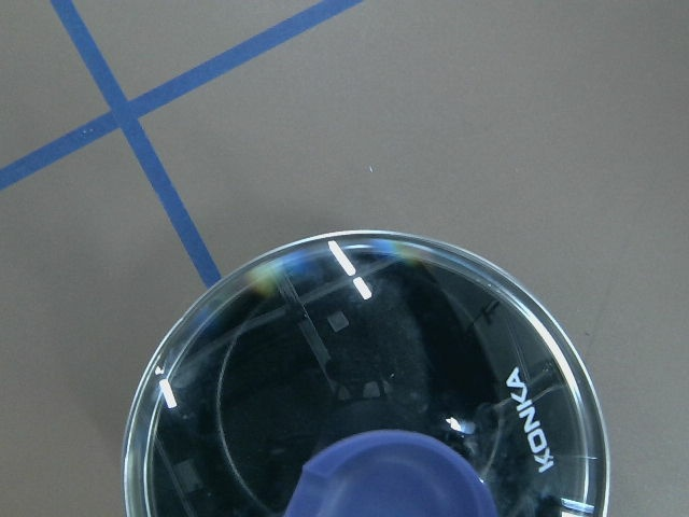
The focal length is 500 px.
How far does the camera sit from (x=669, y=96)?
0.28 metres

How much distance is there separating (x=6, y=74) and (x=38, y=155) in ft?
0.15

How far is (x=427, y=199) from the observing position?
0.27m

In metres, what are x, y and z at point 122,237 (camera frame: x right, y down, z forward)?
(-0.118, -0.012, 0.266)

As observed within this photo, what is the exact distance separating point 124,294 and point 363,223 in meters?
0.13

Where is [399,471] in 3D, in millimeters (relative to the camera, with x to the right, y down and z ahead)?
(15, 56, 133)

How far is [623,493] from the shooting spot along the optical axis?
27.5cm

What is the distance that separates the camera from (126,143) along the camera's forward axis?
0.875 feet

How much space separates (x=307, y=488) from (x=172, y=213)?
17.9 cm

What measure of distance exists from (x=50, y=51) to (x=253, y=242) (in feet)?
0.49

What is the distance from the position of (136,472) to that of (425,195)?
7.53 inches

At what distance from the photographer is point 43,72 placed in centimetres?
26.5

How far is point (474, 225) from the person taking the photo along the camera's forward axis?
10.74 inches

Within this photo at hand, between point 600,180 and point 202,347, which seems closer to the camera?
point 202,347

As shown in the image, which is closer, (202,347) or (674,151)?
(202,347)

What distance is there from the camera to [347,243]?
21.9 centimetres

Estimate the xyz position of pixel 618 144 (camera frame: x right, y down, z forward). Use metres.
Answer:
(0.152, -0.064, 0.276)

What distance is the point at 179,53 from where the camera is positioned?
26.8 cm

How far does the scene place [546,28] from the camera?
27.5 centimetres

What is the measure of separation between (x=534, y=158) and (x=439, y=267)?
9.6 centimetres

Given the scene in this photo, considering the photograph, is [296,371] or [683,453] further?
[683,453]
